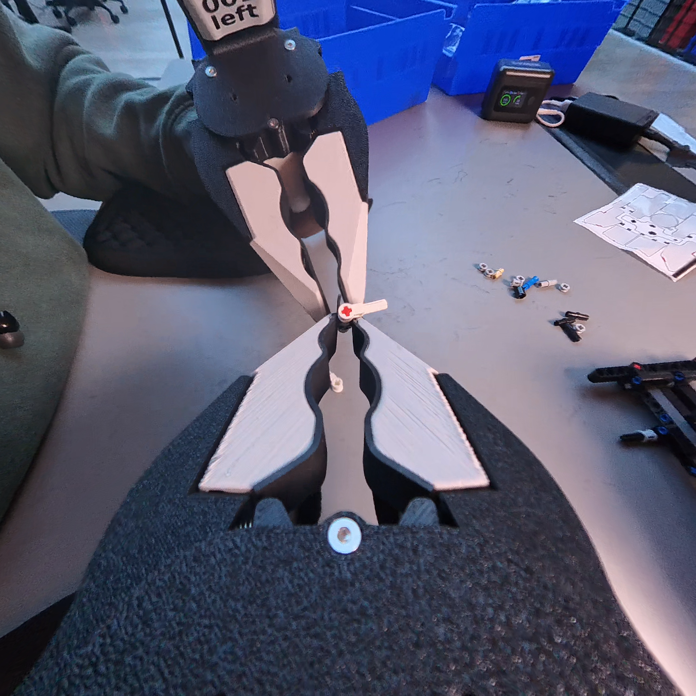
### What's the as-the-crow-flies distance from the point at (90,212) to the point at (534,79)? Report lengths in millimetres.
The distance from the point at (90,212) to the point at (534,79) is 577 mm.

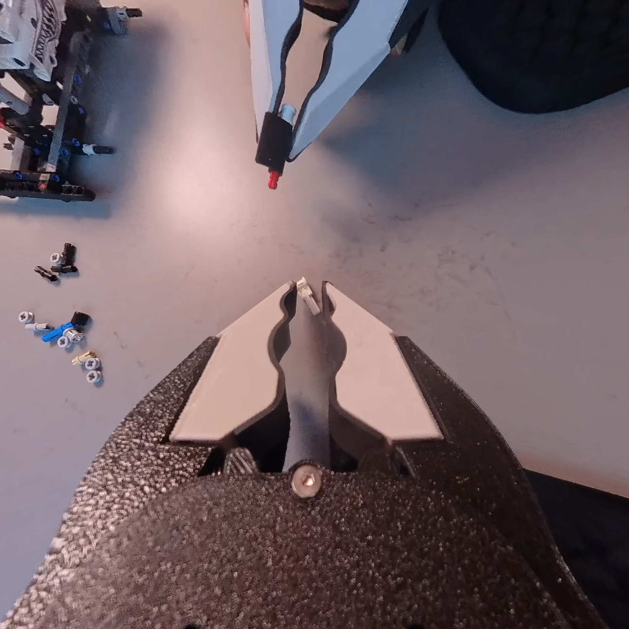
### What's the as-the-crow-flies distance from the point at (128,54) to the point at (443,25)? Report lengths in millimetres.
The distance from the point at (128,54) to the point at (443,25) is 241 mm.

